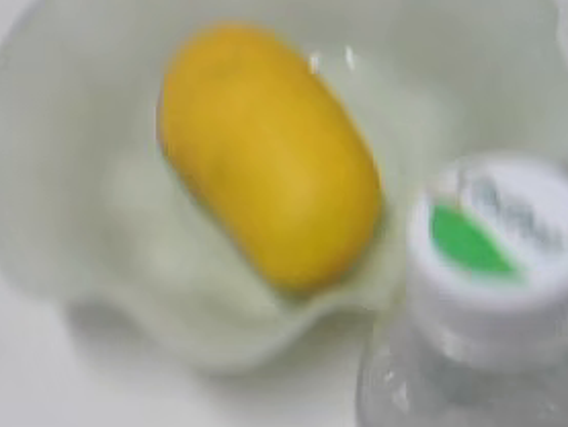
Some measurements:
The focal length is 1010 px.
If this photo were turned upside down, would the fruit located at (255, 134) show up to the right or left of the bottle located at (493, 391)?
right
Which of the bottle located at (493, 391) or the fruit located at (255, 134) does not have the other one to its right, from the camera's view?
the bottle
